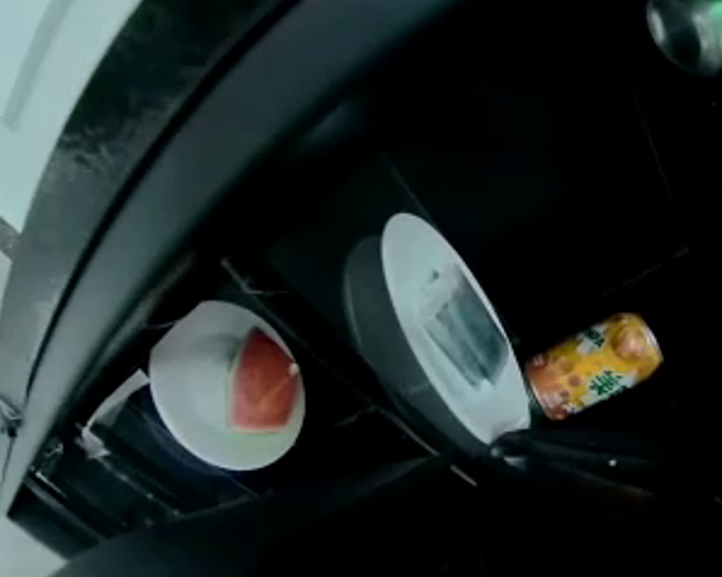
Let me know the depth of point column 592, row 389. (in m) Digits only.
0.250
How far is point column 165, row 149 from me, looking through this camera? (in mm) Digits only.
55
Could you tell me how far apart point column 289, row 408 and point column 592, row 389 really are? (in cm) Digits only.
25.7
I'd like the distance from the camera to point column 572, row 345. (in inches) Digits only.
10.5
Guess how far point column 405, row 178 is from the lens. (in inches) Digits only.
11.7
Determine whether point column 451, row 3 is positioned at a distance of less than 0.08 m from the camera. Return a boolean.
True
